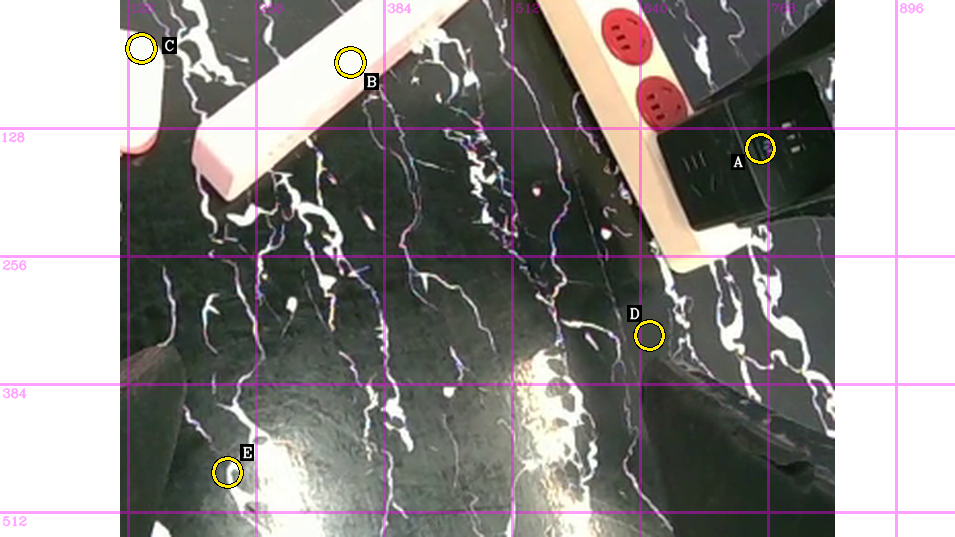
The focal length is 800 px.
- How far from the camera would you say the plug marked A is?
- 15.6 inches
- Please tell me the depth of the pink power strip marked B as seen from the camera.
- 14.8 inches
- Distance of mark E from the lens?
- 13.8 inches
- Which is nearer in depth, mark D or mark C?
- Mark C
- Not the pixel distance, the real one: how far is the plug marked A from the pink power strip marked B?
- 7.9 inches
